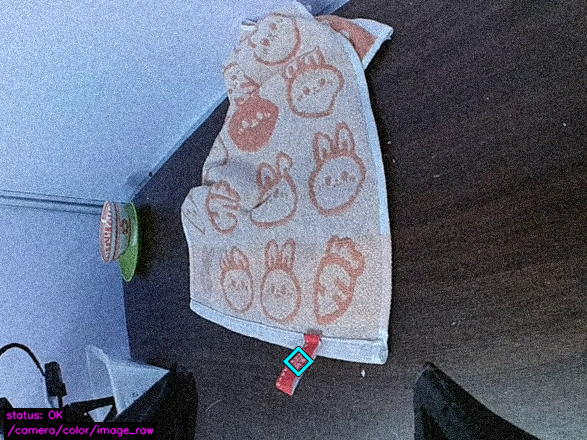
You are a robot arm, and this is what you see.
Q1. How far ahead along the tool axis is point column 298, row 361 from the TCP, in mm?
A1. about 84 millimeters

